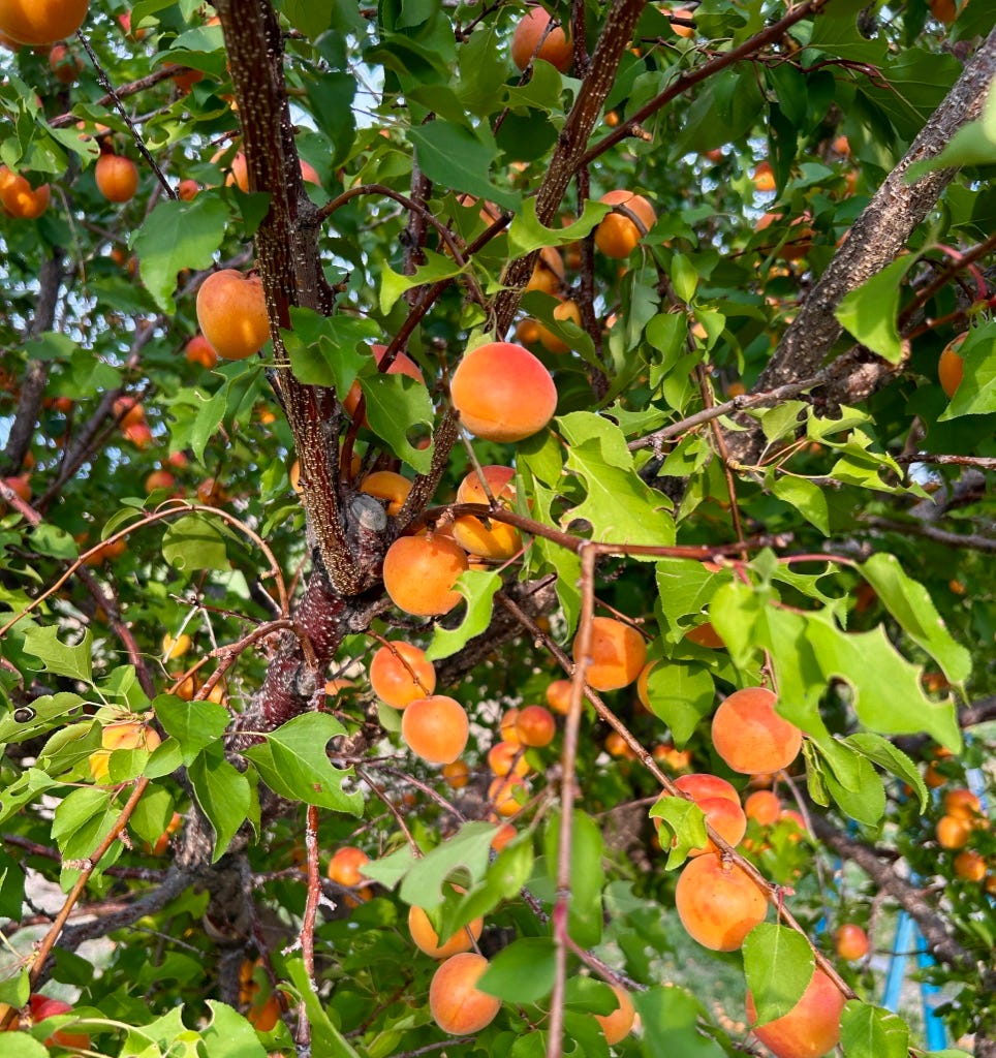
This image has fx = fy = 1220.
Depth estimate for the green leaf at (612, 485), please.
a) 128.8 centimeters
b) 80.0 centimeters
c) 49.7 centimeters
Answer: c) 49.7 centimeters
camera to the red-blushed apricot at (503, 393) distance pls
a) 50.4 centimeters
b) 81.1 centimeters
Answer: a) 50.4 centimeters
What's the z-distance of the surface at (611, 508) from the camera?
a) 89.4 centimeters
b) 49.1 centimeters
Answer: b) 49.1 centimeters
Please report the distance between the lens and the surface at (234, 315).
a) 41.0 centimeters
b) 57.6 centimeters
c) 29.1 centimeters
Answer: b) 57.6 centimeters
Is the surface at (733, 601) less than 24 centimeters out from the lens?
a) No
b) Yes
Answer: a) No
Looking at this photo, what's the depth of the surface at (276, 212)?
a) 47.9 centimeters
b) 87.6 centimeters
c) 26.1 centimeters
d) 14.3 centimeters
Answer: a) 47.9 centimeters
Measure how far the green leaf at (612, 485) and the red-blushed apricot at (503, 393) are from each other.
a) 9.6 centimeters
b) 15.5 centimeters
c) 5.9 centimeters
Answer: c) 5.9 centimeters
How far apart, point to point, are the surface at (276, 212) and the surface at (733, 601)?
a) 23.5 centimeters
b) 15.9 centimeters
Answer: a) 23.5 centimeters
